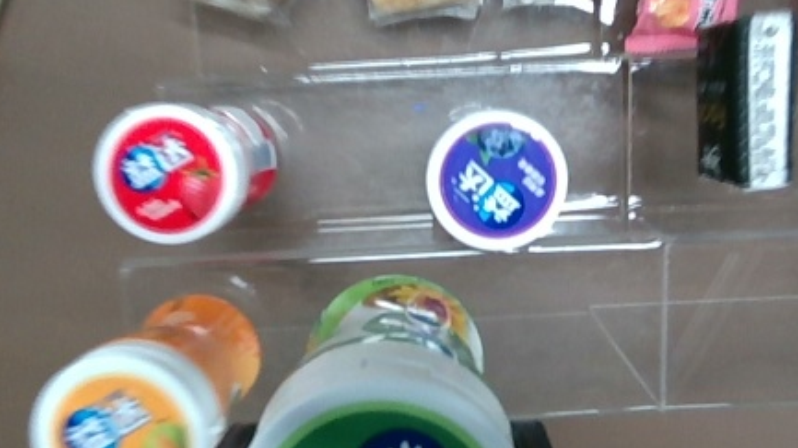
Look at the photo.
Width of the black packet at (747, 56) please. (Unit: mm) around 45 millimetres
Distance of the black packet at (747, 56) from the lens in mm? around 296 millimetres
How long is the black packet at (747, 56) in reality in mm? around 73 millimetres
